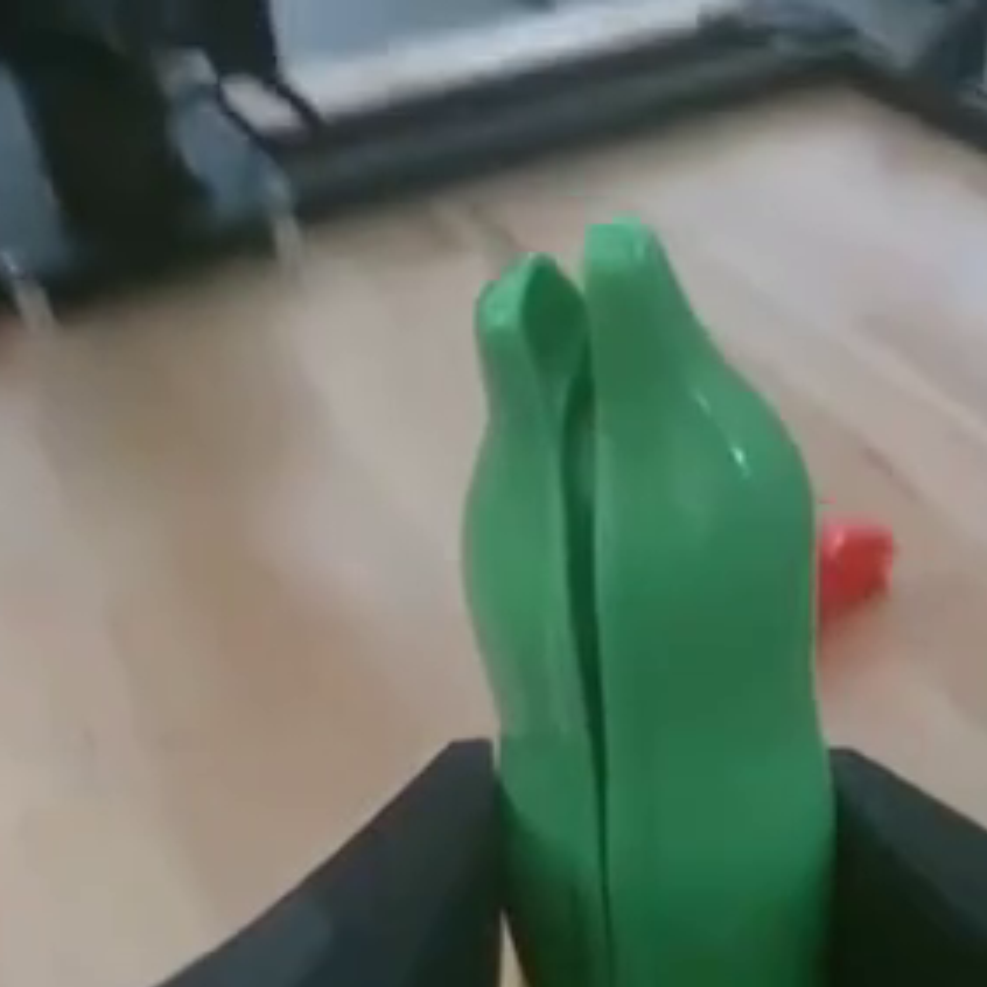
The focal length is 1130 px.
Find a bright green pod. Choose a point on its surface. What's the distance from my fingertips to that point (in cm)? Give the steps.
Where the fingertips would meet: pixel (660, 814), depth: about 10.9 cm
Bright green pod: pixel (642, 701), depth: about 8.4 cm
Ahead = object depth - fingertip depth = 8.4 - 10.9 = -2.5 cm
Right of the fingertips: about -0.4 cm
Down from the fingertips: about -1.3 cm
Total distance = sqrt(ahead^2 + right^2 + down^2) = sqrt((-2.5)^2 + (-0.4)^2 + (-1.3)^2) = 2.8 cm
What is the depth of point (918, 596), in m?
0.325
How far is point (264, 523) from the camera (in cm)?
36.1
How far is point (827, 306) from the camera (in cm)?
44.0
